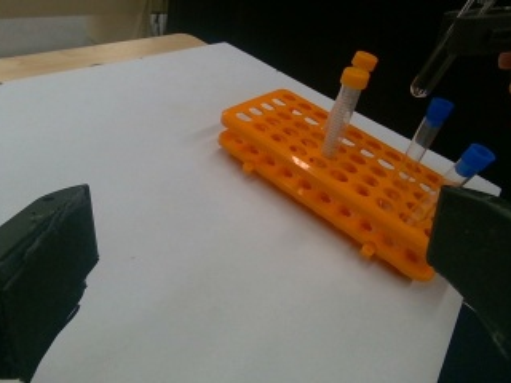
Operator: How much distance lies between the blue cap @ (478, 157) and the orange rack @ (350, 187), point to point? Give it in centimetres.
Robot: 9.7
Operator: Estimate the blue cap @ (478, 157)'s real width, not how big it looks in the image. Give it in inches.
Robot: 0.6
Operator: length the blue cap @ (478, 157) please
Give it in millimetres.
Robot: 23
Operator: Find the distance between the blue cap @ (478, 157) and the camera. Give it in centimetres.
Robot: 22.5
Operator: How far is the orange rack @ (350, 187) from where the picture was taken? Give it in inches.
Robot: 11.9
